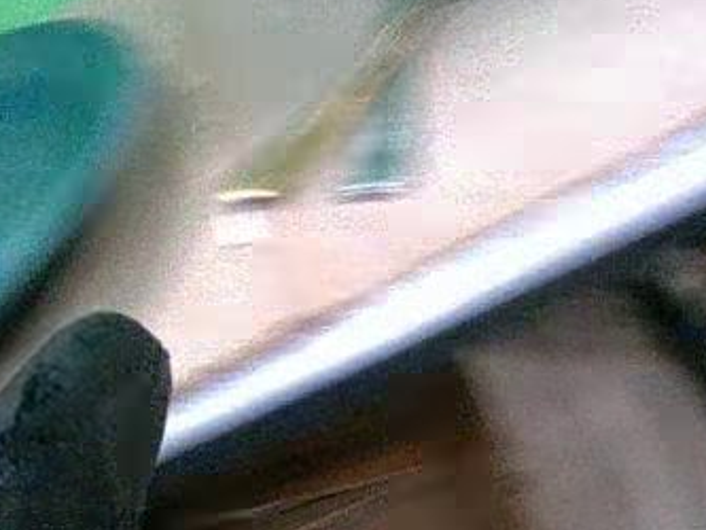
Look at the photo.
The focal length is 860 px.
- How much distance lies between pixel (414, 503) and pixel (391, 495), point to point (m)?
= 0.015
- Can you tell how far pixel (414, 503) is from the camera (m)?
= 0.418
- Need depth of pixel (687, 234) from the camera. (in m)
= 0.220
- Let me know the depth of pixel (541, 283). (in m)
= 0.220
- Measure pixel (126, 399) to pixel (304, 100), straight line. (in m)
= 0.237
- 0.1 meters: is pixel (304, 100) farther than that from the camera?
= yes
